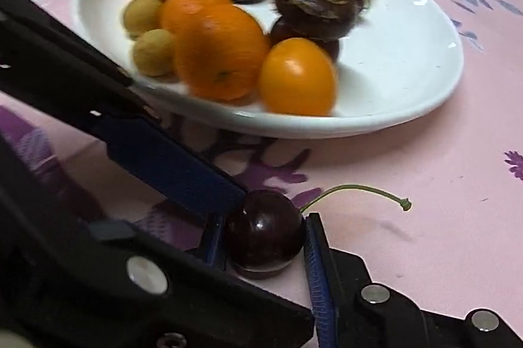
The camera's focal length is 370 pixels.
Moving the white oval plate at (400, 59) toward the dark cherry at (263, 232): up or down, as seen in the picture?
down
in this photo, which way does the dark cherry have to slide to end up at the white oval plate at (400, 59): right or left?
right
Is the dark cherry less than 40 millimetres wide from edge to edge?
yes
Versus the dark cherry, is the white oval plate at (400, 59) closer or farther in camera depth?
farther
